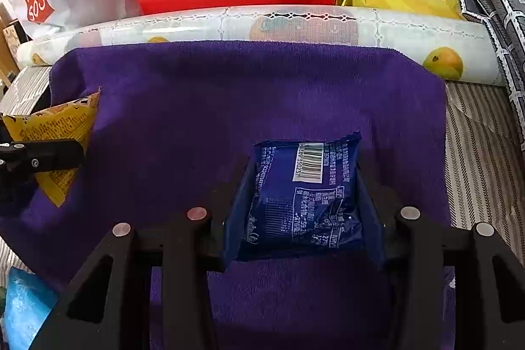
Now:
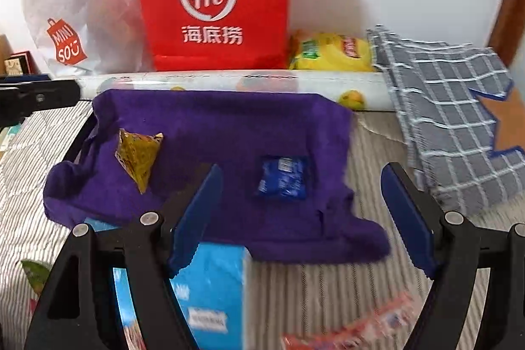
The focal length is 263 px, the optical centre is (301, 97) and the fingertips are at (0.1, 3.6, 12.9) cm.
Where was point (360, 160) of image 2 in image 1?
[456, 168]
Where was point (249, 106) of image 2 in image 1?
[272, 66]
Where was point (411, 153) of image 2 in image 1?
out of view
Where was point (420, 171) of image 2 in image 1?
out of view
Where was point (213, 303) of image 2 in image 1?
out of view
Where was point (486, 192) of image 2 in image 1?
out of view
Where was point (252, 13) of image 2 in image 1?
out of view
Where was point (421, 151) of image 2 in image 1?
out of view
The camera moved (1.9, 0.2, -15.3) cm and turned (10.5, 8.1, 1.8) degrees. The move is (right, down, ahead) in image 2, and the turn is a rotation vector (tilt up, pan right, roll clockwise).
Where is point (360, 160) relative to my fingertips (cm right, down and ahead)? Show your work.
Match in image 1: (456, 168)
Lens distortion: too large to triangulate
Estimated depth ≈ 31.5 cm
Right of the camera ≈ 7.3 cm
Down from the camera ≈ 7.9 cm
Offset = (right, down, depth) − fingertips = (7.3, 7.9, 31.5) − (0.1, 3.6, 12.9) = (7.2, 4.3, 18.6) cm
If I closed now, would that point be between the fingertips? no
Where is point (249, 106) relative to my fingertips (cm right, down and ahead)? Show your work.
Match in image 1: (272, 66)
Lens distortion: small
With the camera's turn undone = (272, 66) rotated by (-10.5, -8.1, -1.8) degrees = (233, 116)
Shift in x = 233 − 249 = -16 px
Pixels from centre = 233 − 301 = -68 px
Depth = (focal length × move right − pixels from centre × move ahead) / shift = (263 × 1.9 − (-68) × (-15.3)) / (-16) = (499.7 − 1040.4) / (-16) = -540.7 / (-16) = 33.8 cm
Right of the camera = (x − centre x) × depth / focal length = (249 − 301) × 33.8 / 263 = -6.7 cm
Down from the camera = (y − centre y) × depth / focal length = (106 − 97) × 33.8 / 263 = 1.2 cm
Offset = (right, down, depth) − fingertips = (-6.7, 1.2, 33.8) − (0.1, 3.6, 12.9) = (-6.8, -2.4, 20.9) cm
If I closed now, would that point be between the fingertips? no
